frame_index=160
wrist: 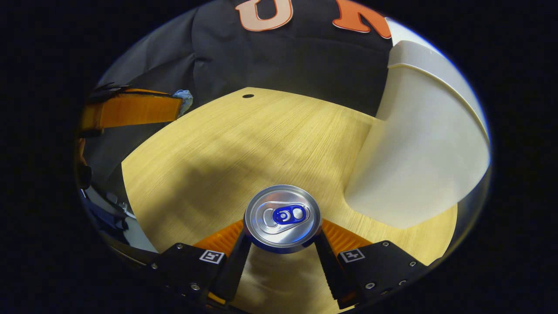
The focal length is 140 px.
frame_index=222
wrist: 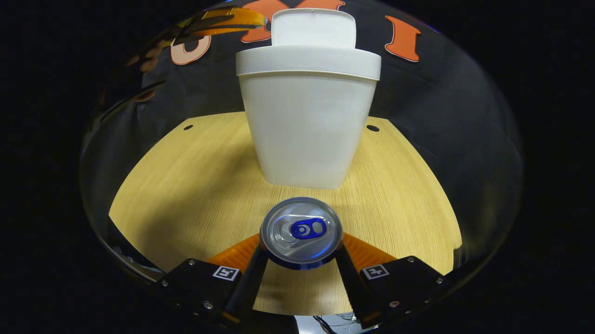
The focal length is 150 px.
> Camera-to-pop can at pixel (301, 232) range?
100 mm
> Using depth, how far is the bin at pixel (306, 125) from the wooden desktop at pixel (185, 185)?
314 mm
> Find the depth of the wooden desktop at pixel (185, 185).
281 mm
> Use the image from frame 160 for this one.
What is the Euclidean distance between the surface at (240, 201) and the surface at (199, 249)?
160 mm
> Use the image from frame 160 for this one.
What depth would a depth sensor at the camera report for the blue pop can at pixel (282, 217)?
101 mm
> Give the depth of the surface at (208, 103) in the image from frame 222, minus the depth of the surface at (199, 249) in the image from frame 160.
476 mm
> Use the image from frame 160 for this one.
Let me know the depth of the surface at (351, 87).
415 mm
